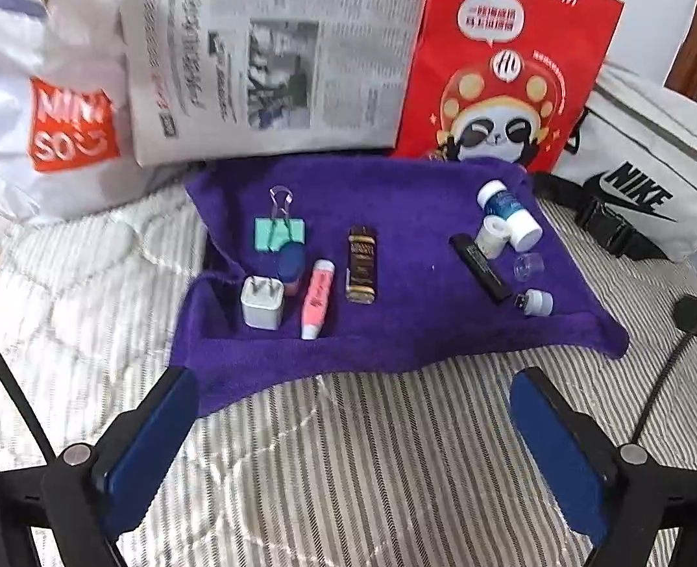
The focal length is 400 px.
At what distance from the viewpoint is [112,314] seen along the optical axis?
285mm

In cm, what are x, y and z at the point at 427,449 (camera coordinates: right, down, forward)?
(5.4, 11.6, 25.7)

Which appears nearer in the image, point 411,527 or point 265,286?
point 411,527

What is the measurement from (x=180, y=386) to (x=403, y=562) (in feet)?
0.65

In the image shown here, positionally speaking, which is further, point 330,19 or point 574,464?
point 330,19

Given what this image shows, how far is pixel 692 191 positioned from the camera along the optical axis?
0.35m

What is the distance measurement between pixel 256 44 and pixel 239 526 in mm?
366

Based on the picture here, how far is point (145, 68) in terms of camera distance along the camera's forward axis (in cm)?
24.3

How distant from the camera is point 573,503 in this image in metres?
0.07

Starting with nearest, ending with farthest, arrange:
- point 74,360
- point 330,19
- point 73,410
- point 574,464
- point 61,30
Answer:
point 574,464 → point 61,30 → point 73,410 → point 74,360 → point 330,19

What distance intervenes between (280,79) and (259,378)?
253mm

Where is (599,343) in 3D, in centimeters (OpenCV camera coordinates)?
(23.4, 6.0, 31.7)

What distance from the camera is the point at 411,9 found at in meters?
0.29

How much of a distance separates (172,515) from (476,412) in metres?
0.23

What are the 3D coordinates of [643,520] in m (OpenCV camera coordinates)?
(0.053, 0.044, 0.048)

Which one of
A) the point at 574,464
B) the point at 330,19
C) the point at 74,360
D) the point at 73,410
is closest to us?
the point at 574,464

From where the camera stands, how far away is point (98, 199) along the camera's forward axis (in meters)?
0.32

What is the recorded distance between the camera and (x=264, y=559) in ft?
0.65

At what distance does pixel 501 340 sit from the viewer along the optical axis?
29.4 centimetres

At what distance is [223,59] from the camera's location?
0.954ft

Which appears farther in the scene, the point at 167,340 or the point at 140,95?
the point at 167,340

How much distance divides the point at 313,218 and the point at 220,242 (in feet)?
0.33

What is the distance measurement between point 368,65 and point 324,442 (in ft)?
1.05
